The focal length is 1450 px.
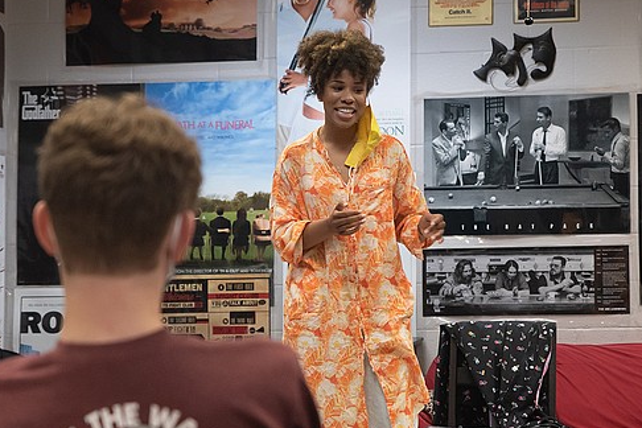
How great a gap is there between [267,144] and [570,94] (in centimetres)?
158

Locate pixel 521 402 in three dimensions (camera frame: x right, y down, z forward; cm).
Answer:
(82, 77, 590)

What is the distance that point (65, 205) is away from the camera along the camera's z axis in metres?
1.64

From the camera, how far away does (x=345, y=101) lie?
4507 mm

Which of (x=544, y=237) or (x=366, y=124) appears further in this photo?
(x=544, y=237)

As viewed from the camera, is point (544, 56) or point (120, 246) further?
point (544, 56)

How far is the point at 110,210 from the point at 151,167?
7 cm

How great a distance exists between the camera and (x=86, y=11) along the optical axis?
785 centimetres

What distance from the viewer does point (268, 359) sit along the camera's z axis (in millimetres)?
1661

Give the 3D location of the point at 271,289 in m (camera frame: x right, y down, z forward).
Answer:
(-0.26, 0.39, 7.51)

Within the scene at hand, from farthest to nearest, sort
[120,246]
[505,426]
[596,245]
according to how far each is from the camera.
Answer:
[596,245]
[505,426]
[120,246]

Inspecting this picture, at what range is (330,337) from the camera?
14.8 ft

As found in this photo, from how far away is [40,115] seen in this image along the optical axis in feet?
25.8

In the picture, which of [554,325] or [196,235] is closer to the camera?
[554,325]

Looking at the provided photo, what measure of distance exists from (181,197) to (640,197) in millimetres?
5710

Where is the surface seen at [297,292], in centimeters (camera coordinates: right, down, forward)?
(-7, 25, 453)

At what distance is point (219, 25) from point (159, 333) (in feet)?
20.2

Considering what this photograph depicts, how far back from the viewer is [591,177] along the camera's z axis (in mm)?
7136

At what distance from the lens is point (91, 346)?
1623mm

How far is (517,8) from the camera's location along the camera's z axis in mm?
7311

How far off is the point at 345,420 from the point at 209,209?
326cm

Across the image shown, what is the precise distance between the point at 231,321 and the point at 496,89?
1.82 metres

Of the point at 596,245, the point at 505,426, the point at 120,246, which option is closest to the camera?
the point at 120,246
